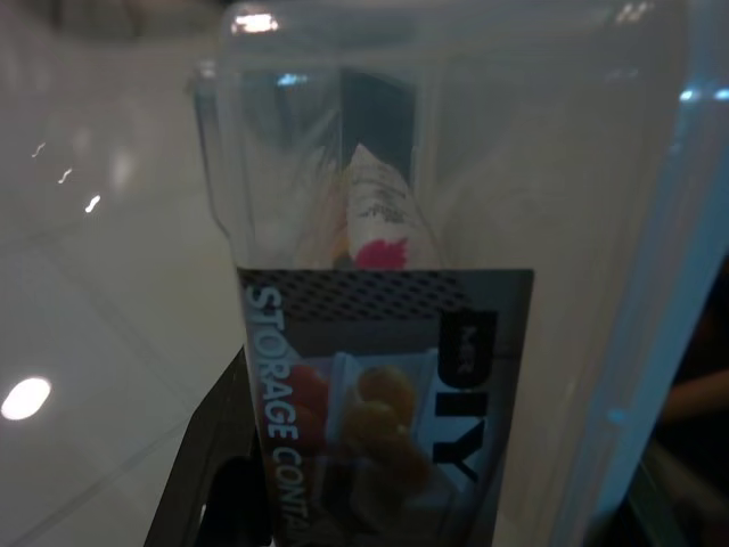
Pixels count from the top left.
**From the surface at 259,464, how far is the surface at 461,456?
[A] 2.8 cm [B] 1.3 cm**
[A]

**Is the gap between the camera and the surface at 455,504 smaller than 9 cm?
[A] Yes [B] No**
[A]

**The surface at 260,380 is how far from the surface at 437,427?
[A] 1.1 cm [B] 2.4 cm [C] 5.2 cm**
[B]

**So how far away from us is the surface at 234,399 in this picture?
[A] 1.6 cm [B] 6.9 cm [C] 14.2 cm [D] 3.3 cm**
[B]

